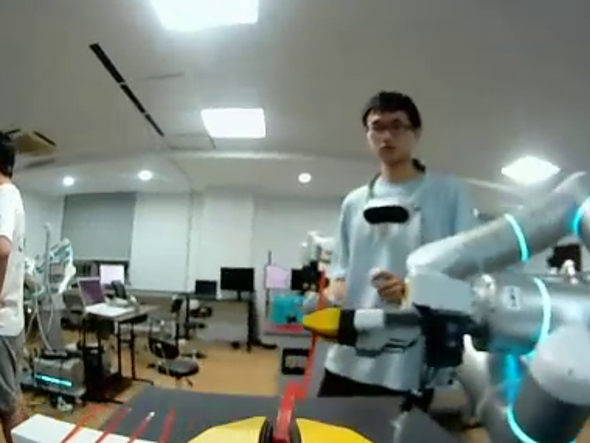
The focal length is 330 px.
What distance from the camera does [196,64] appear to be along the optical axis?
222.1 cm

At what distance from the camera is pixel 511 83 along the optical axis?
6.639ft

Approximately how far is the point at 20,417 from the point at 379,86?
125.67 inches

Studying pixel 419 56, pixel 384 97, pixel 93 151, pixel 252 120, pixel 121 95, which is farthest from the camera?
pixel 93 151

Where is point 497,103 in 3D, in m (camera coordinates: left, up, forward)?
(-1.748, 1.110, 2.363)

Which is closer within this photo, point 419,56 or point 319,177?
point 419,56

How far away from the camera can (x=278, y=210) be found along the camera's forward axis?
5.150m

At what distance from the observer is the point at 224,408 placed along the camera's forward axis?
633 mm

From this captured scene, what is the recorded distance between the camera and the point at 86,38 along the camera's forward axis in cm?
166.4

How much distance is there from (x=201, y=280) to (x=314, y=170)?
231.6 centimetres

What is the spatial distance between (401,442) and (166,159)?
409.8cm

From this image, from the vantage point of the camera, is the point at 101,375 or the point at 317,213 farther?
the point at 317,213

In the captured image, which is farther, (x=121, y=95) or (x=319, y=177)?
(x=319, y=177)

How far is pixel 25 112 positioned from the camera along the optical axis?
2.338 m

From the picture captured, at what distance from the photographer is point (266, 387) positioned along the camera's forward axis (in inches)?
112.56

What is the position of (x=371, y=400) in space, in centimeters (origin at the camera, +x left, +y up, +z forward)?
(-20.2, -44.7, 73.3)

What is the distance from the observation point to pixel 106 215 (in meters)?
4.963

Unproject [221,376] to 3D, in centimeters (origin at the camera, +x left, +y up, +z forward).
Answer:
(77.4, -160.3, 309.7)

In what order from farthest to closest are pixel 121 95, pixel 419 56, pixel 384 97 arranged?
pixel 121 95
pixel 419 56
pixel 384 97

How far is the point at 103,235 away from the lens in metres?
4.891

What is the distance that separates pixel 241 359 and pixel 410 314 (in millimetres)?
4000

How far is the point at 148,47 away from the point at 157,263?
3.642 m

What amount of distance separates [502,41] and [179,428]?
2536 millimetres
